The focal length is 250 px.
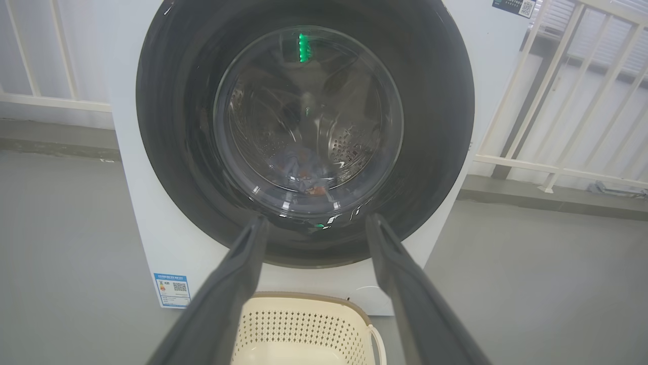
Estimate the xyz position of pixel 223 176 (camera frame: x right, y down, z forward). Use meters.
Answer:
(-0.172, -0.031, 0.413)

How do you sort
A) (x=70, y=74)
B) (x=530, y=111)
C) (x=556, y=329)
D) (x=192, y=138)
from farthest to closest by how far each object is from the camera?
(x=530, y=111) → (x=70, y=74) → (x=556, y=329) → (x=192, y=138)

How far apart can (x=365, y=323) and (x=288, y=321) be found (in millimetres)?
170

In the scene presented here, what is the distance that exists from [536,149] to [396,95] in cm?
159.6

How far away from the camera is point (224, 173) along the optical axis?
41.7 centimetres

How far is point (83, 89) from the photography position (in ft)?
3.34

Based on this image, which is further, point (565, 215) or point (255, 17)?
point (565, 215)

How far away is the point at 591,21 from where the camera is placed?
1.08 meters

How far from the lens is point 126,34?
306 mm

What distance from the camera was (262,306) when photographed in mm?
511

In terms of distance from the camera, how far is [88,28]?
0.91m

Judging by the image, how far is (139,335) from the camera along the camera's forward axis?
1.702ft

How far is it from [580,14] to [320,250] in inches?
64.04

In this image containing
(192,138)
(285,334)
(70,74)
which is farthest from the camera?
(70,74)

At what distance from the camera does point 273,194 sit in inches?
18.30

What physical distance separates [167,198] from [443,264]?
88.7cm

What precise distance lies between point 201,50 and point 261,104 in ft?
0.35

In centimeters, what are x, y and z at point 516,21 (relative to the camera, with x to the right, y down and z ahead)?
(27.2, -24.7, 33.4)

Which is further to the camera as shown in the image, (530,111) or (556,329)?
(530,111)

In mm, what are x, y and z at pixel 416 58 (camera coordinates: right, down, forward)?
(120, -179, 320)

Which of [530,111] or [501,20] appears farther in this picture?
[530,111]

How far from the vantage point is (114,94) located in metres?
0.34

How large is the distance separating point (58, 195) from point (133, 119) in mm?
896
